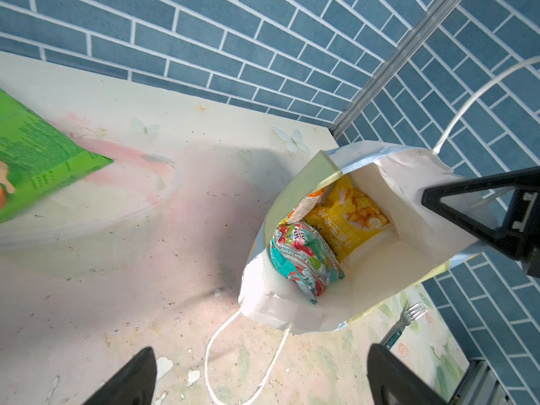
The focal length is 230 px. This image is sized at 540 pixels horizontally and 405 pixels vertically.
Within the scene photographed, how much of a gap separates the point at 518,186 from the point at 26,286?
0.439 metres

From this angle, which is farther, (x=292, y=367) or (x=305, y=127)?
(x=305, y=127)

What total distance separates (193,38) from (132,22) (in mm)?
100

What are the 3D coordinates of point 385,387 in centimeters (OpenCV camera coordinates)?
(3.9, 5.8, 7.4)

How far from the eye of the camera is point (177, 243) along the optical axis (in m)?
0.316

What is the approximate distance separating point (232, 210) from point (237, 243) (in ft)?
0.196

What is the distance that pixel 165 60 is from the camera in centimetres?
45.4

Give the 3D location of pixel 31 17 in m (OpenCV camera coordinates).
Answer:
(-0.343, -0.248, 0.340)

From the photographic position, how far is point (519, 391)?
510 millimetres

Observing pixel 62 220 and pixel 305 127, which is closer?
pixel 62 220

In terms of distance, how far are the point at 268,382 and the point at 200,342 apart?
10.2cm

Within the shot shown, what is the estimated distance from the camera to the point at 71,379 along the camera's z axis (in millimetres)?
191

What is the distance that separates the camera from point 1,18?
328 millimetres

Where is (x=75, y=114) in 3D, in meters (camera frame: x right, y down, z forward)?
(-0.291, -0.122, 0.344)

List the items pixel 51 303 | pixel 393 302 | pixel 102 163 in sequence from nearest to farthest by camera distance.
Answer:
1. pixel 51 303
2. pixel 102 163
3. pixel 393 302

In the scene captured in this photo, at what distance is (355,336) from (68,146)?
1.595 ft

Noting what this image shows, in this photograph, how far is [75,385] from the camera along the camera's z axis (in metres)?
0.191

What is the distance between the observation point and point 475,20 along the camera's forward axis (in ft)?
1.913

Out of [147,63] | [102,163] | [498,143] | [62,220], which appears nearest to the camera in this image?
[62,220]

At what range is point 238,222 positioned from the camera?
0.394 meters

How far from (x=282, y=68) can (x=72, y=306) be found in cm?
58.1

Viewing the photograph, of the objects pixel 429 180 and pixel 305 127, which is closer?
pixel 429 180

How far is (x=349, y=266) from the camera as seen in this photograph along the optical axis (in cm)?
41.1
